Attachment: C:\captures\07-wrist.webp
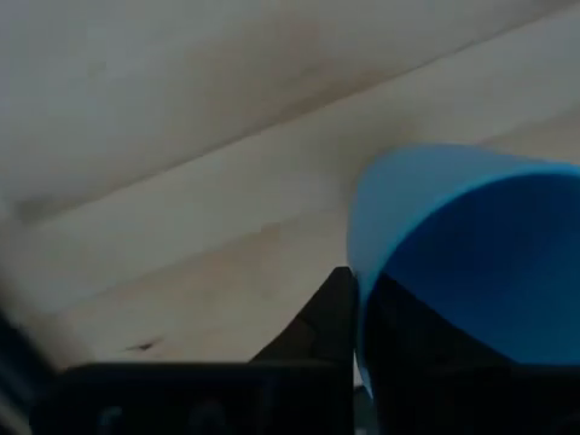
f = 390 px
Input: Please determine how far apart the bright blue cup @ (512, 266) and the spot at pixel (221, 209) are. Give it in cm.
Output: 13.7 cm
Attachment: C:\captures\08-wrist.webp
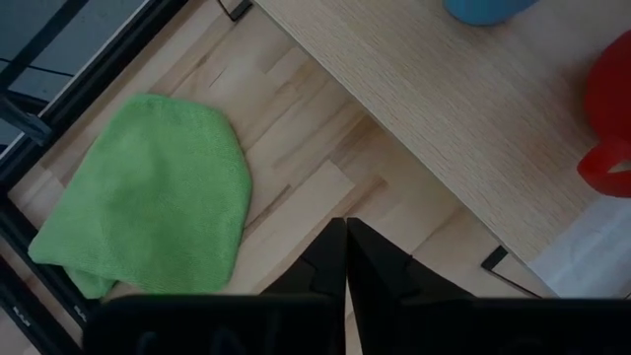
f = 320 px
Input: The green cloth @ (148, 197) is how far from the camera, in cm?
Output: 34.4 cm
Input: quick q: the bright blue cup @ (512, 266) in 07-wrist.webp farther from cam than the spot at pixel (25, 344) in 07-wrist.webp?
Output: No
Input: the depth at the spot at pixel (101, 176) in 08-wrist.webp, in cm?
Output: 34.4 cm
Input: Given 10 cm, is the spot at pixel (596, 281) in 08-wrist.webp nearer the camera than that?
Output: No
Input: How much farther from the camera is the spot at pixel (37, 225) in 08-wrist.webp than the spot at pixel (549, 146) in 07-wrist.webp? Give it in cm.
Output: 18.5 cm
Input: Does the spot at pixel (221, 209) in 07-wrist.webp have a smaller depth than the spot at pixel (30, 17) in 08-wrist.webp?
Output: Yes
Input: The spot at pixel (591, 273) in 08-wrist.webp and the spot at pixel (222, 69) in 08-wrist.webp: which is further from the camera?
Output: The spot at pixel (222, 69) in 08-wrist.webp
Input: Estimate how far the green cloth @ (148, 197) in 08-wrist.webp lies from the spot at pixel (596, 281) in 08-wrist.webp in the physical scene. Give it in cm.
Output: 38.5 cm
